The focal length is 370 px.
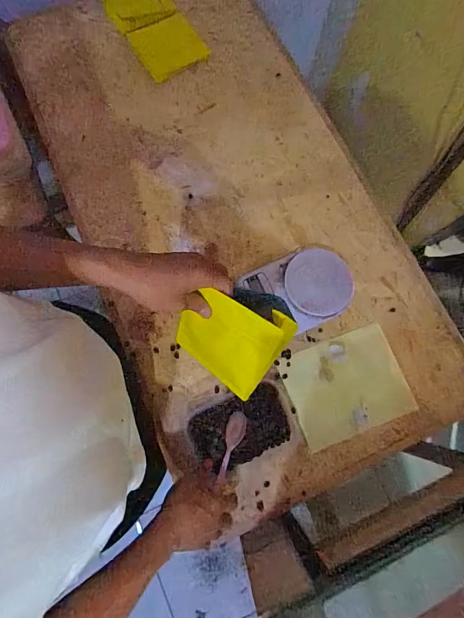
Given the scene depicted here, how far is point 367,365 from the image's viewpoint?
69.1cm

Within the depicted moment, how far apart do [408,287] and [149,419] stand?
538 millimetres

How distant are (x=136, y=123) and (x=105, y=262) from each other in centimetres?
54.1

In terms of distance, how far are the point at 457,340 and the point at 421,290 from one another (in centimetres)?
11.4

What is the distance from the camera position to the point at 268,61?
0.81 m

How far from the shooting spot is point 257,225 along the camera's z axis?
0.73 metres

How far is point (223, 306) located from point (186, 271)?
0.07 metres

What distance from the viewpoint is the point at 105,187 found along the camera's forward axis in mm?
725

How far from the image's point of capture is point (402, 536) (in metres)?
0.52

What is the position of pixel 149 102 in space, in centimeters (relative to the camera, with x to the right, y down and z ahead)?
(-18.2, -45.5, 77.5)

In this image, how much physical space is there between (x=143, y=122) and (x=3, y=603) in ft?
2.61

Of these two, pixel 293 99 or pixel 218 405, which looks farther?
pixel 293 99

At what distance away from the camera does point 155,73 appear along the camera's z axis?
0.80 metres

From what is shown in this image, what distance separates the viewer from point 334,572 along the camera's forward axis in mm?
516

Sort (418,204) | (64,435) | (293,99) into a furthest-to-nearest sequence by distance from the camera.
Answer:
(418,204) > (293,99) > (64,435)

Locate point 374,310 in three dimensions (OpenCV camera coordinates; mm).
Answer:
(270, 2, 714)

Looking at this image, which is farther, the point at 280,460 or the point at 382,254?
the point at 382,254

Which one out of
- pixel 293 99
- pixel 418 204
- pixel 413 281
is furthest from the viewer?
pixel 418 204

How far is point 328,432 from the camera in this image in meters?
0.67

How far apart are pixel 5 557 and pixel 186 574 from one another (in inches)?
51.53

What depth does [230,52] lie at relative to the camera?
0.81m

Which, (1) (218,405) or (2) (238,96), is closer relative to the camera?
(1) (218,405)

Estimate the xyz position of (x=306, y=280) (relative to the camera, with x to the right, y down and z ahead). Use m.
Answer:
(0.136, -0.054, 0.677)
